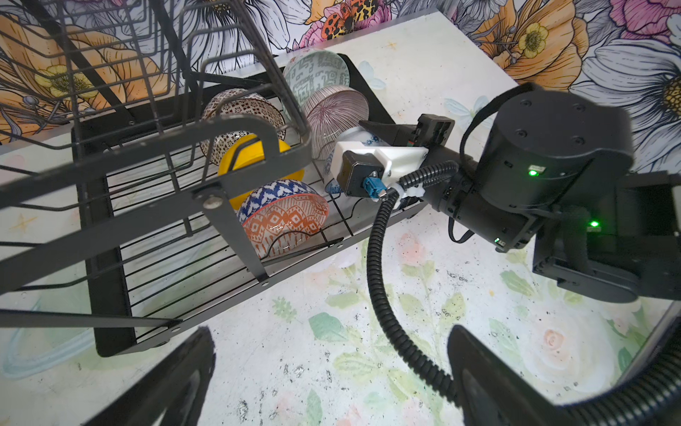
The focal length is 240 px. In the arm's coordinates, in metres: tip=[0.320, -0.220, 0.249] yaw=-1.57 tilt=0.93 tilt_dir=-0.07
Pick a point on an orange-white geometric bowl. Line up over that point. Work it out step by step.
Orange-white geometric bowl: at (284, 217)
Going straight down, the gripper lands at: (313, 335)
Error right in the image: about -0.045 m
Error up in the image: about 0.140 m
Image right, in the arm's axes = (cos(yaw), sin(yaw)) = (cos(-1.57), sin(-1.57)) = (0.001, -1.000)
Image up, in the arm's axes = (-sin(yaw), cos(yaw)) = (1.000, 0.001)
Move = error right * image right + error up * image up = -0.045 * (0.001, -1.000) + 0.140 * (1.000, 0.001) = (0.140, 0.045) m
New position = tip + move = (0.320, -0.220) + (0.140, 0.045) = (0.460, -0.175) m
Length of the move = sqrt(0.140^2 + 0.045^2) = 0.147 m
Already lined up (within 0.02 m)? 0.147 >= 0.02, so no
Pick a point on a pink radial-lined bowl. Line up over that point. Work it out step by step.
Pink radial-lined bowl: at (337, 111)
Going straight down, the gripper lands at: (313, 335)
Error right in the image: about 0.030 m
Error up in the image: about 0.303 m
Image right, in the arm's axes = (cos(yaw), sin(yaw)) = (cos(-1.57), sin(-1.57)) = (0.001, -1.000)
Image up, in the arm's axes = (-sin(yaw), cos(yaw)) = (1.000, 0.001)
Move = error right * image right + error up * image up = 0.030 * (0.001, -1.000) + 0.303 * (1.000, 0.001) = (0.303, -0.030) m
New position = tip + move = (0.320, -0.220) + (0.303, -0.030) = (0.623, -0.250) m
Length of the move = sqrt(0.303^2 + (-0.030)^2) = 0.304 m
Already lined up (within 0.02 m)? 0.304 >= 0.02, so no
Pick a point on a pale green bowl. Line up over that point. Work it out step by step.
Pale green bowl: at (316, 74)
Going straight down, the gripper lands at: (313, 335)
Error right in the image: about -0.004 m
Error up in the image: about 0.370 m
Image right, in the arm's axes = (cos(yaw), sin(yaw)) = (cos(-1.57), sin(-1.57)) = (0.001, -1.000)
Image up, in the arm's axes = (-sin(yaw), cos(yaw)) = (1.000, 0.001)
Move = error right * image right + error up * image up = -0.004 * (0.001, -1.000) + 0.370 * (1.000, 0.001) = (0.370, 0.004) m
New position = tip + move = (0.320, -0.220) + (0.370, 0.004) = (0.690, -0.216) m
Length of the move = sqrt(0.370^2 + 0.004^2) = 0.370 m
Already lined up (within 0.02 m)? 0.370 >= 0.02, so no
